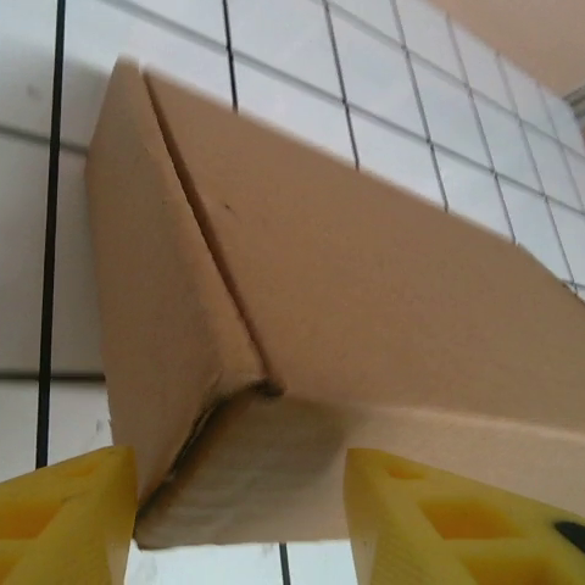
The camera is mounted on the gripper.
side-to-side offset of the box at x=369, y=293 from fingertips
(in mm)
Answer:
37 mm to the right
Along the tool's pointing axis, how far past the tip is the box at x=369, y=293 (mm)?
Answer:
approximately 53 mm
